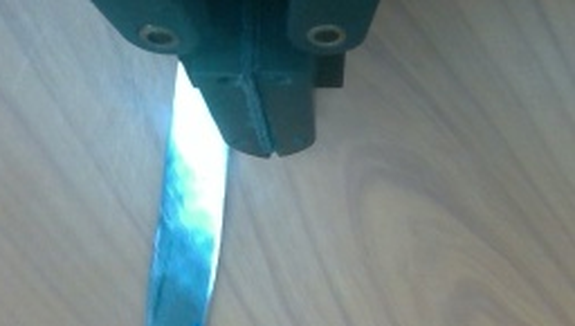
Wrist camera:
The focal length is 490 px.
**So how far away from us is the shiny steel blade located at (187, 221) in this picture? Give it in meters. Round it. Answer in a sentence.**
It's about 0.12 metres away.

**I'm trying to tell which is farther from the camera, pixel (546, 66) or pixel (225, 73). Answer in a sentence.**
I'd go with pixel (546, 66).

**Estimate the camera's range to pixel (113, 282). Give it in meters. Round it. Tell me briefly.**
Somewhere near 0.13 metres.

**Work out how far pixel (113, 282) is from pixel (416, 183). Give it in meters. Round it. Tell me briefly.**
approx 0.08 metres

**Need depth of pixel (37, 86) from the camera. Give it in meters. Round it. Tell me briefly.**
Approximately 0.11 metres.

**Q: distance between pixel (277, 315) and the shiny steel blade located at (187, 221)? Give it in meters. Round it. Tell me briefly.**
About 0.03 metres, straight-line.

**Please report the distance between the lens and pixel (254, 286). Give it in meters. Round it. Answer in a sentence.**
Its depth is about 0.13 metres.

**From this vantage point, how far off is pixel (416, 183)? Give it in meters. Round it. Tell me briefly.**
About 0.12 metres.

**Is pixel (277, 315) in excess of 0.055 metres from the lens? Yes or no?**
Yes.

